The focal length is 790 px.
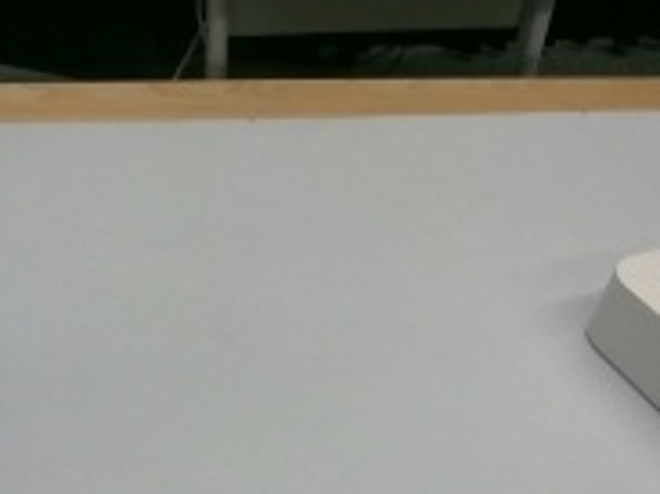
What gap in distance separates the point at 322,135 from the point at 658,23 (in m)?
2.39

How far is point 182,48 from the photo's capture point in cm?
192.3

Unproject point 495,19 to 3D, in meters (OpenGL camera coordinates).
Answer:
(0.414, 0.572, -2.056)

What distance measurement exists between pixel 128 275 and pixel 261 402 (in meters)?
0.09

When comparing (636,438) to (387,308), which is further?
(387,308)

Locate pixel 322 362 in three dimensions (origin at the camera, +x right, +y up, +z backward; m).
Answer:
(-0.003, -0.042, -0.285)

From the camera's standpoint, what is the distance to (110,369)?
0.27 meters

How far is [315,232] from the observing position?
14.13 inches

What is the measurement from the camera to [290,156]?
1.380 ft

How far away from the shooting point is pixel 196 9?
72.84 inches

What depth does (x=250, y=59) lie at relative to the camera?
207.2 cm

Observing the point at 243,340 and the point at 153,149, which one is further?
the point at 153,149

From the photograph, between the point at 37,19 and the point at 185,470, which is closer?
the point at 185,470

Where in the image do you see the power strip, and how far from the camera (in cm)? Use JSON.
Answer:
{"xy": [650, 315], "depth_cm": 28.0}

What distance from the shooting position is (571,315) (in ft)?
1.06

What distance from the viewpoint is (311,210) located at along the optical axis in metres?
0.38

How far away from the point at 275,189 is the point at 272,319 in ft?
0.34

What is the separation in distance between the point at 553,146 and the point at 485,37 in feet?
6.22
